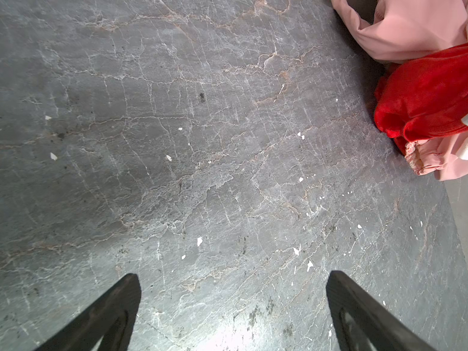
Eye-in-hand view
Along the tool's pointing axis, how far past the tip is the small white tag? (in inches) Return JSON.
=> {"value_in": 7.7}
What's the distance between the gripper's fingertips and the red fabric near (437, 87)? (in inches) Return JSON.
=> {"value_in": 14.7}
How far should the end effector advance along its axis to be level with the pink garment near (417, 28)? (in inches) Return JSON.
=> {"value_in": 12.0}
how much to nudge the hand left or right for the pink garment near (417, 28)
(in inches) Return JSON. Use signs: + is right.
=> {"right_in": 11.2}
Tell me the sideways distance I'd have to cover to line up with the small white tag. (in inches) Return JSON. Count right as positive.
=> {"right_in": 11.8}
